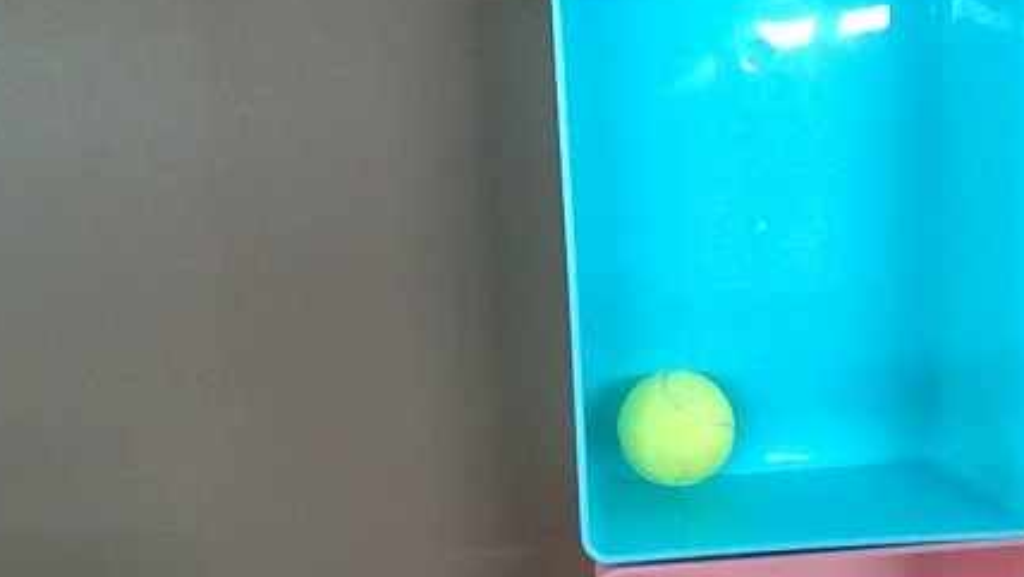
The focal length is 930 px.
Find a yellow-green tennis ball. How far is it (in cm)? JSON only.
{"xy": [673, 420], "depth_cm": 51.1}
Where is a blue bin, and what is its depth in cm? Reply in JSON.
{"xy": [812, 80], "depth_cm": 53.3}
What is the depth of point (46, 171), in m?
0.552
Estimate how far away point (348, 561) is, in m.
0.591
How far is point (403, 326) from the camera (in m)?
0.563
